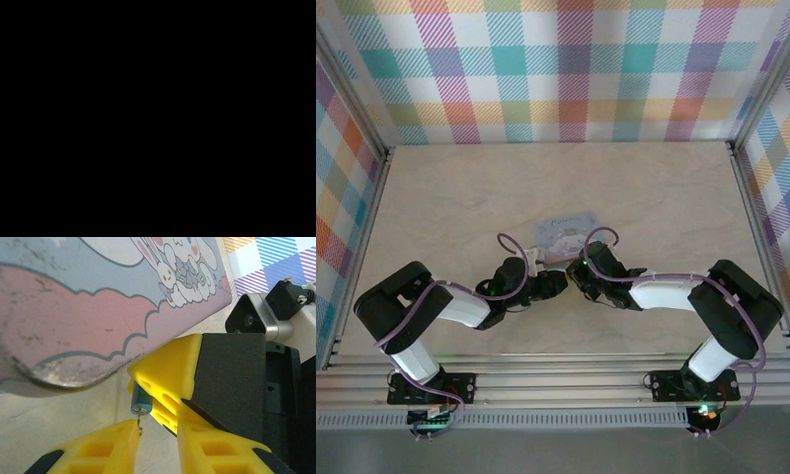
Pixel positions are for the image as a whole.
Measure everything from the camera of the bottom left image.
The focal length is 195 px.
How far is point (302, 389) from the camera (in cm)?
8.9
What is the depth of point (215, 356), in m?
0.087
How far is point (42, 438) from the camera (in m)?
0.096
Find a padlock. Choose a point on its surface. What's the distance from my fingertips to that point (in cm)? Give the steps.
Where the fingertips would meet: pixel (156, 429), depth ~ 9.3 cm
Padlock: pixel (139, 399), depth ~ 10.2 cm
Ahead = object depth - fingertip depth = 10.2 - 9.3 = 0.9 cm
Right of the fingertips ~ -0.9 cm
Down from the fingertips ~ -1.3 cm
Distance = sqrt(ahead**2 + right**2 + down**2) = sqrt(0.9**2 + (-0.9)**2 + (-1.3)**2) = 1.8 cm
